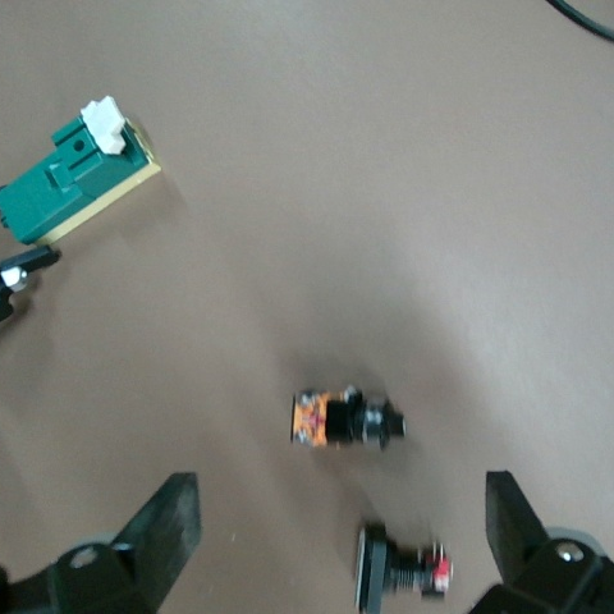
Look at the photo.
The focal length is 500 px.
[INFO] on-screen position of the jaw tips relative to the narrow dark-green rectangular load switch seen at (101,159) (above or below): below
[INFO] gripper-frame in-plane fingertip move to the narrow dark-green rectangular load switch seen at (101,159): 18.2 centimeters left, 14.4 centimeters up
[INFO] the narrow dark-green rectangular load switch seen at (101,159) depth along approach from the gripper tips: 20.8 centimeters
